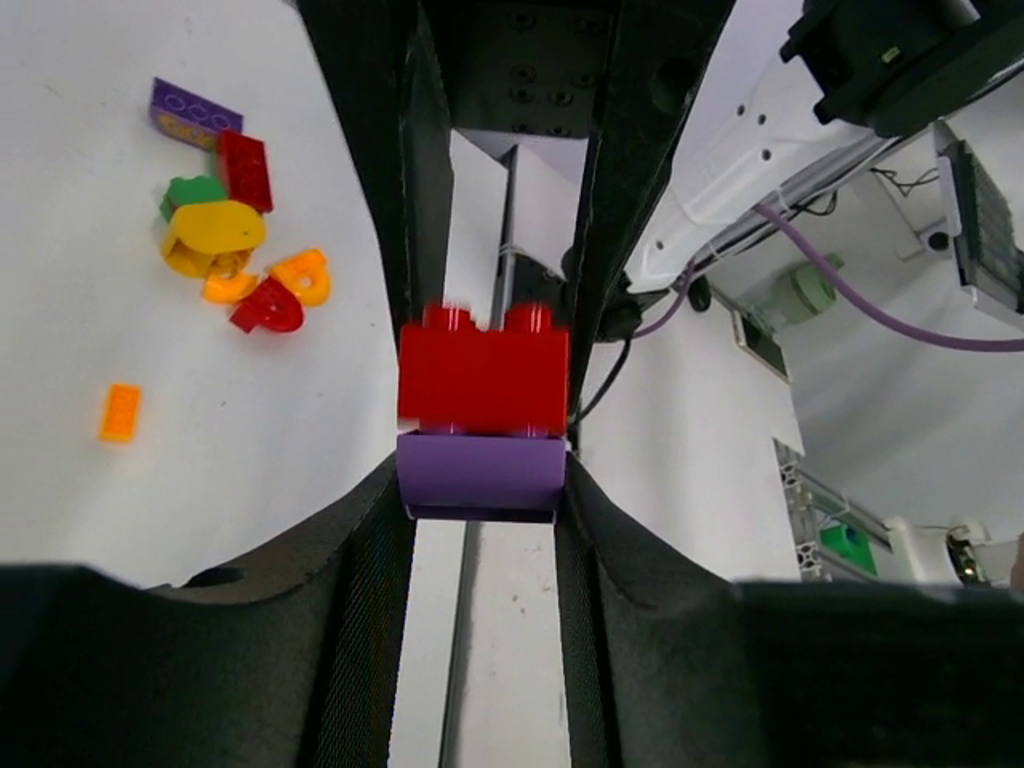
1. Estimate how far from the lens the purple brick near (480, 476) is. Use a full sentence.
From the lens, the purple brick near (480, 476) is about 11.8 centimeters away.
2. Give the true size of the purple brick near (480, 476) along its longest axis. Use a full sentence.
A ruler laid along the purple brick near (480, 476) would read about 3.1 centimeters.
